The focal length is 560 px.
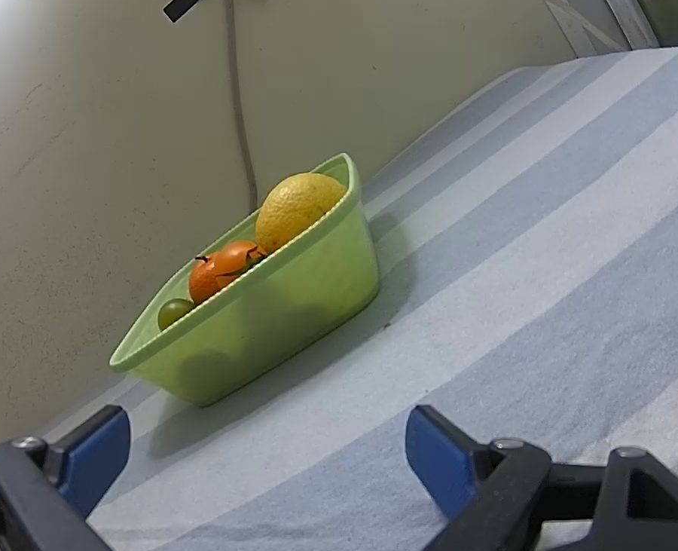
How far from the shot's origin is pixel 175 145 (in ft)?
1.72

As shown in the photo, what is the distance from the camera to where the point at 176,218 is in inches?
21.49

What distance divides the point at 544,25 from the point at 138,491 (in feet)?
1.85

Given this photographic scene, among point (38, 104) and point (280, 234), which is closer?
point (280, 234)

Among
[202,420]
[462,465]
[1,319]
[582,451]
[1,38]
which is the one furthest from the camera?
[1,319]

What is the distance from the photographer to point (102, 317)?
565mm

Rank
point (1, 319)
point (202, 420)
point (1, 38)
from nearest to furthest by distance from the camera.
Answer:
point (202, 420) < point (1, 38) < point (1, 319)

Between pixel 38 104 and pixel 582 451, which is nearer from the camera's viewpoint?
pixel 582 451

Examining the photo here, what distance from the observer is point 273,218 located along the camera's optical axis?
12.18 inches

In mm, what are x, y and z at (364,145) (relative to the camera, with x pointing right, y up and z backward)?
(26, 128, -548)

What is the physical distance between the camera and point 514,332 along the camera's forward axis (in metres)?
0.19

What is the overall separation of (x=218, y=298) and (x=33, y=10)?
1.378ft

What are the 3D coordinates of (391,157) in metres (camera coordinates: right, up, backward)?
(0.053, 0.117, -0.555)

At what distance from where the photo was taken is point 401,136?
0.55 m

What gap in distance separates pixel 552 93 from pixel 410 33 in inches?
7.54

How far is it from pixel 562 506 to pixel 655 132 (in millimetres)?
211

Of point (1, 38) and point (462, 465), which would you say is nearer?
point (462, 465)

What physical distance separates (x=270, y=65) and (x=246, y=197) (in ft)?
0.44

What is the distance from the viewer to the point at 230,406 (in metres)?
0.29

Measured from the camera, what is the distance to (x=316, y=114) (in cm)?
53.3

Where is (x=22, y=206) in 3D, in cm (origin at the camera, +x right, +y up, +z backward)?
(-32.7, 7.4, -51.8)

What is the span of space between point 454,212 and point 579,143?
8.2 centimetres

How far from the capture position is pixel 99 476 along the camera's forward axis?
10.8 centimetres
